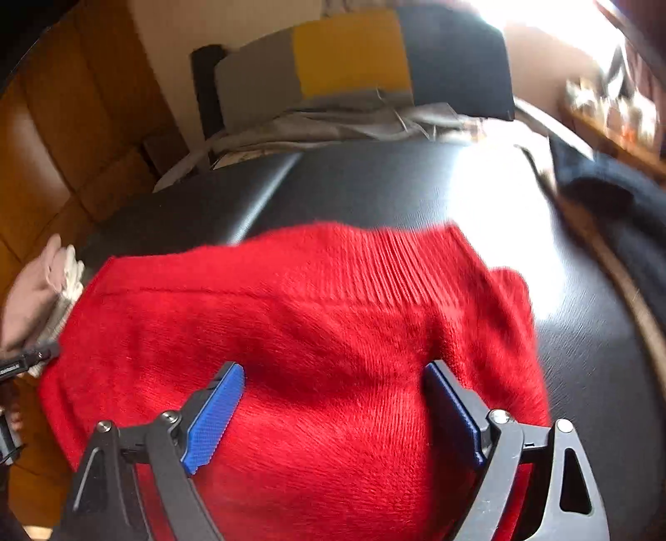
depth to the spot at pixel (239, 234) (meters)	0.28
more distant: the spot at pixel (325, 352) or the spot at pixel (366, 214)	spot at pixel (366, 214)
the spot at pixel (360, 403) depth (meters)	0.10
Euclidean distance the spot at pixel (325, 352) to the spot at pixel (246, 419) (meters)	0.05
measured depth of the spot at pixel (246, 419) (meters)	0.10
distance from the spot at pixel (366, 214) to the spot at pixel (239, 234) (meters)	0.15
